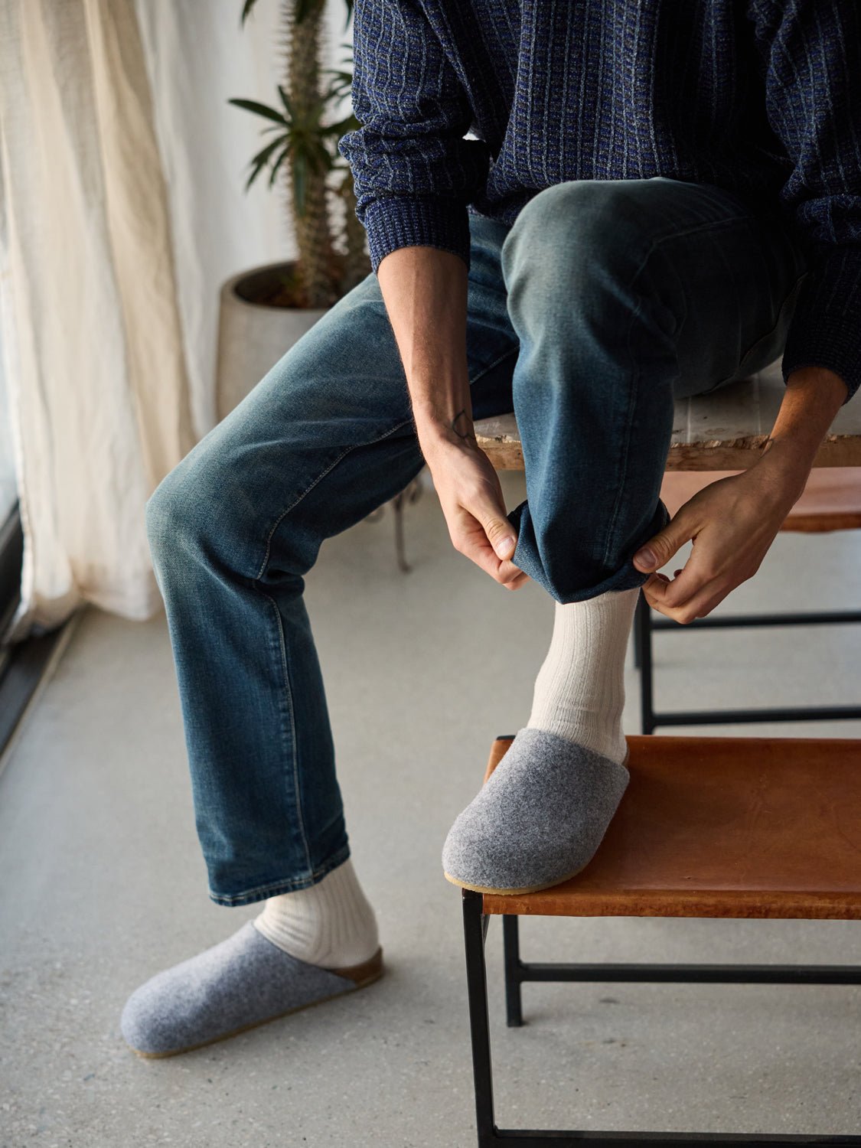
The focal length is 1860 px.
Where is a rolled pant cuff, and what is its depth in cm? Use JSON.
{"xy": [571, 588], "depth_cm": 154.1}
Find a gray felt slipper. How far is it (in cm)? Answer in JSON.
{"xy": [231, 994], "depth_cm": 192.2}
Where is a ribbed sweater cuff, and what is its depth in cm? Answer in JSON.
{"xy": [415, 225], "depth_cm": 176.5}
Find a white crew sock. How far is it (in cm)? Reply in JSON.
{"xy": [587, 674], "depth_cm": 165.8}
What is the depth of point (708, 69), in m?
1.64
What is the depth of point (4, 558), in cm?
287.8
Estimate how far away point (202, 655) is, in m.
1.81
